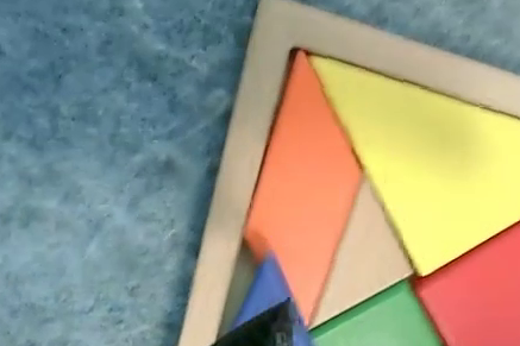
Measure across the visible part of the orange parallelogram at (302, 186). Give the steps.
Actual span ≈ 2.7 cm
Edge pixels: (260, 174), (354, 201)
Span in pixels = √((354 − 260)² + (201 − 174)²) = 98 px
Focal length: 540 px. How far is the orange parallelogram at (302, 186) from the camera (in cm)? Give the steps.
Depth = focal length × actual span / span in pixels = 540 × 2.7 / 98 = 14.9 cm
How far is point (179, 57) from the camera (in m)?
0.140
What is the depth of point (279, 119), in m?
0.140
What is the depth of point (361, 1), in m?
0.144
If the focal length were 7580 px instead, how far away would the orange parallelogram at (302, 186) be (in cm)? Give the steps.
Depth = focal length × actual span / span in pixels = 7580 × 2.7 / 98 = 208.8 cm
